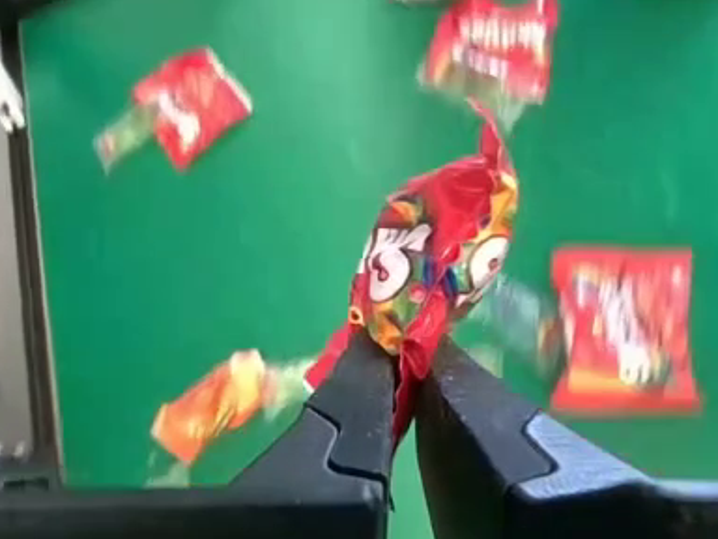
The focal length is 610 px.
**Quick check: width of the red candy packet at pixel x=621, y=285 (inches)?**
The estimated width of the red candy packet at pixel x=621, y=285 is 2.6 inches.

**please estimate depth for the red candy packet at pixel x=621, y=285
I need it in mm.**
In camera coordinates, the red candy packet at pixel x=621, y=285 has a depth of 352 millimeters.

